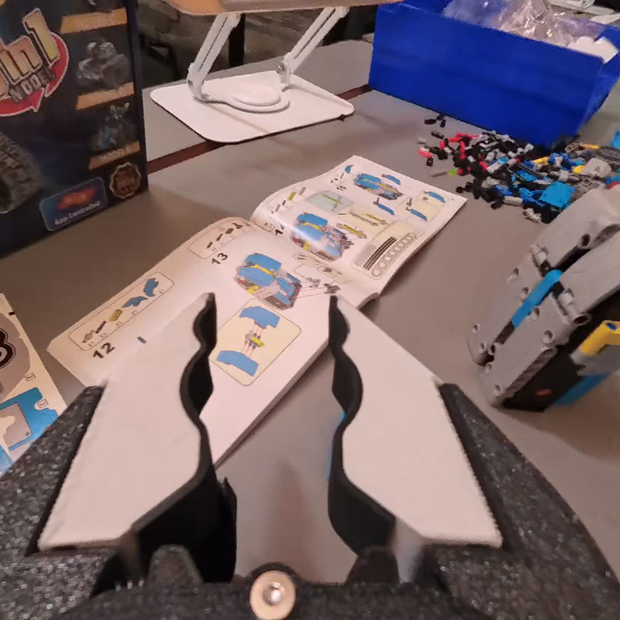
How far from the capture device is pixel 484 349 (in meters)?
0.259

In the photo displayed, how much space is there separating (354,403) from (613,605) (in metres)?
0.056

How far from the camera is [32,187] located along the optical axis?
262 mm

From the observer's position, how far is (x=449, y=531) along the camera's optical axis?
6.3 cm

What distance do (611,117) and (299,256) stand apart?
64.5cm

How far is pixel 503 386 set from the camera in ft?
0.766

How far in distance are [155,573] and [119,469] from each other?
0.070ft

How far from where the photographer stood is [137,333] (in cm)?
23.4

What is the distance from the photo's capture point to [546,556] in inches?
2.38

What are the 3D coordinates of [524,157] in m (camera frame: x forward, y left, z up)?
(0.506, -0.248, 0.176)

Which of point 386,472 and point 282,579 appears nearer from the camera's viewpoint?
point 282,579

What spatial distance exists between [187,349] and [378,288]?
21.6cm

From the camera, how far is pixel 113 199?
32.6 centimetres

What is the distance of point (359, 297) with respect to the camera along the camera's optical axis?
0.270m

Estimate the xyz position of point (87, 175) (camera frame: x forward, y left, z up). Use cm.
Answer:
(29.4, 16.7, 10.0)
